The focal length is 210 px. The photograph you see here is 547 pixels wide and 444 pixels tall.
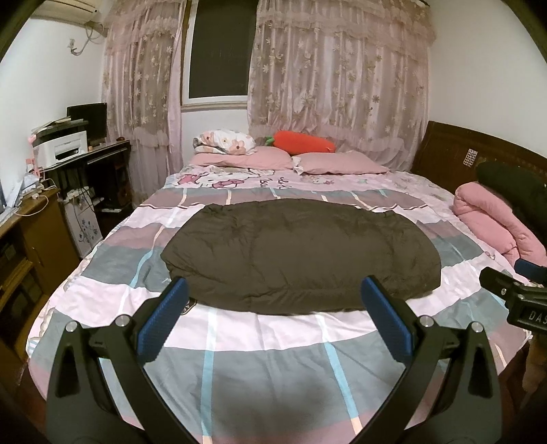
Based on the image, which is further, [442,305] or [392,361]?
[442,305]

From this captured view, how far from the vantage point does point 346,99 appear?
1.456 meters

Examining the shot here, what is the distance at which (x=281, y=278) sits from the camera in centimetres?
35.6

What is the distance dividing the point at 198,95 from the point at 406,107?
73.72 inches

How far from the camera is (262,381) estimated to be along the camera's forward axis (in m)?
0.244

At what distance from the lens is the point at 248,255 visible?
37.8cm

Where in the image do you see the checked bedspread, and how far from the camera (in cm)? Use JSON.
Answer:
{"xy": [267, 345], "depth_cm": 30.6}

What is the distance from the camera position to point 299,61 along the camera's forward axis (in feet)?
4.258

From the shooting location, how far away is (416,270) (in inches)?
14.73

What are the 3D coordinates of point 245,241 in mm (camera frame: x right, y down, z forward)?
(-53, 47, 397)

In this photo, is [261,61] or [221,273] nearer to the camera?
[221,273]

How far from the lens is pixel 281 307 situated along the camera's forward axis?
0.355m

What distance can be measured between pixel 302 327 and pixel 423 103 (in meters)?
2.196

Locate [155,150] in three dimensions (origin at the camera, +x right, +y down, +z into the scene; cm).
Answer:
(-93.6, -53.0, 142.3)

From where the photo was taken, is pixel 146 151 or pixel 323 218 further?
pixel 146 151

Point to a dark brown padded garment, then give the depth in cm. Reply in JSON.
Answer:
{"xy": [297, 253], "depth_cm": 37.7}

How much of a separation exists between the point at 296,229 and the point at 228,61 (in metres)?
1.675

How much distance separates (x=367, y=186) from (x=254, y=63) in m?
1.224

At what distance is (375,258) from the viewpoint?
380mm
